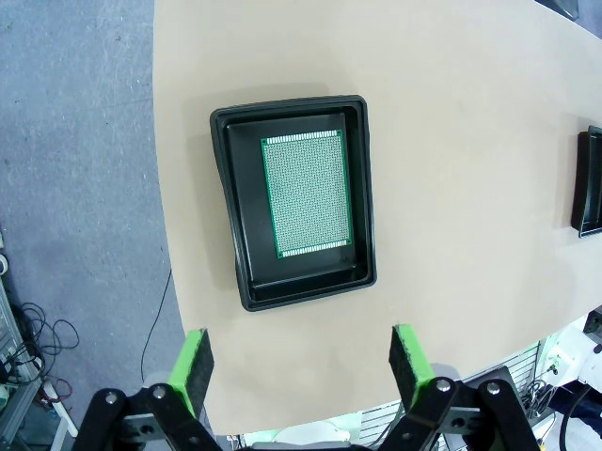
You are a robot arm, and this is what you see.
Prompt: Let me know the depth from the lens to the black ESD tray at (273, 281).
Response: 34.5 centimeters

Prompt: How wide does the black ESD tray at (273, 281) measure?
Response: 13.2 centimeters

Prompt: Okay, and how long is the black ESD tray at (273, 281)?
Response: 19.0 centimeters

